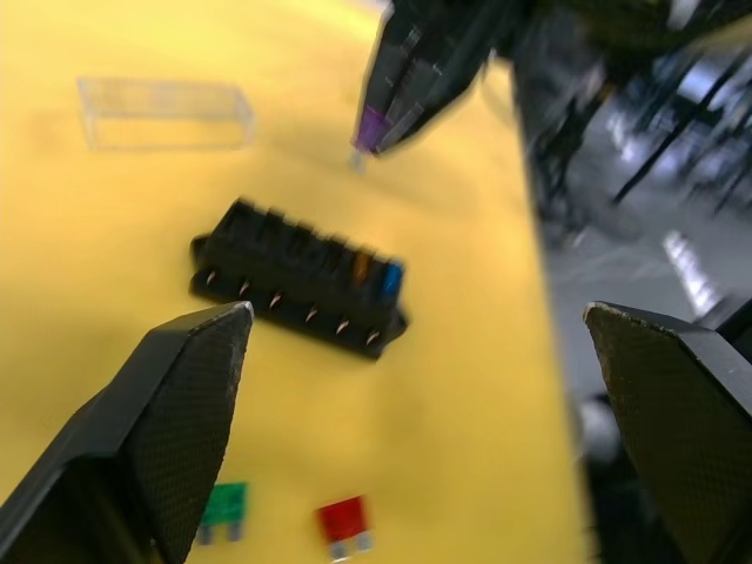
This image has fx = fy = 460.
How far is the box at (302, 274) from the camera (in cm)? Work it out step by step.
Actual span ≈ 4.5 cm
Endpoints: (284, 326), (317, 234)
Span in pixels = sqrt((317 - 284)^2 + (326 - 234)^2) = 98 px
Distance from the camera = focal length * actual span / span in pixels = 460 * 4.5 / 98 = 21.1 cm
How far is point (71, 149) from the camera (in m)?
0.250
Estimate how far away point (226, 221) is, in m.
0.203
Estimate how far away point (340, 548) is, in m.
0.158
